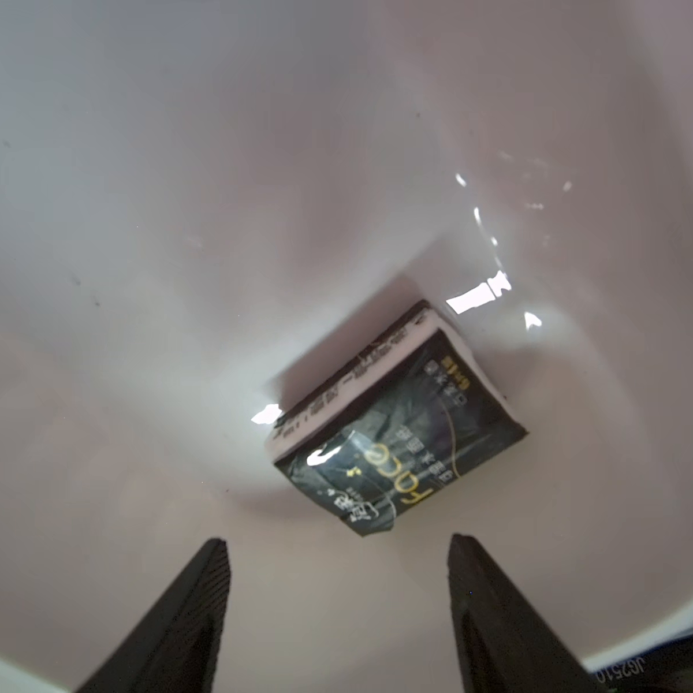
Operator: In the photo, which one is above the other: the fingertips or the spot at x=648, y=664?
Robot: The fingertips appear above the spot at x=648, y=664 in the photo.
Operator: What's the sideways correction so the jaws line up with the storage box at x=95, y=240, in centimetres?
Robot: For the storage box at x=95, y=240: 7.1 centimetres to the left.
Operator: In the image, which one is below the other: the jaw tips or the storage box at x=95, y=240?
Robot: In the image, the jaw tips are below the storage box at x=95, y=240.
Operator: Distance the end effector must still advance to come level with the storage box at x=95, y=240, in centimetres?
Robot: Roughly 4.9 centimetres ahead of the tips.
